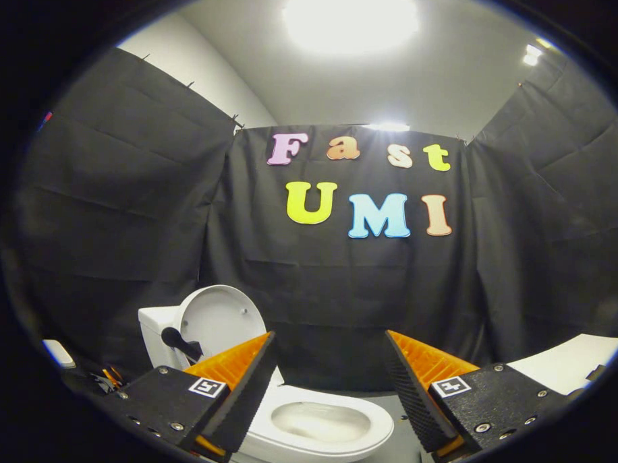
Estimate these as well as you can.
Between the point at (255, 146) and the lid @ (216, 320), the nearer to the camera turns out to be the lid @ (216, 320).
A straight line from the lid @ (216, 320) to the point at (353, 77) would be 3.27 m long.
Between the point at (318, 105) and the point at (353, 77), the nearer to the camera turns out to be the point at (353, 77).
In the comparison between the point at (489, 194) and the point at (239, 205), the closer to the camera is the point at (489, 194).
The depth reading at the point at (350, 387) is 0.86 m.
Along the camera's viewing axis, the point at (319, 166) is 1.40 m out.
